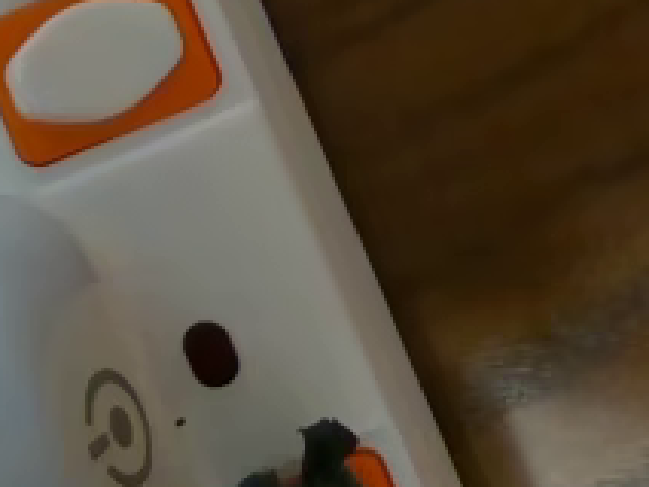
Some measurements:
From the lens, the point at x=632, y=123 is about 10.8cm away.
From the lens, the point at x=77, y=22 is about 9.5cm away.
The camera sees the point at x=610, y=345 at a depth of 11.3cm.
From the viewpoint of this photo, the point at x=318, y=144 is 11.3cm away.
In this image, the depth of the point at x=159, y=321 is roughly 9.8cm.
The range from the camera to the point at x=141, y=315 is 9.7cm.
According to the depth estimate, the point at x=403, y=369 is 11.3cm from the camera.
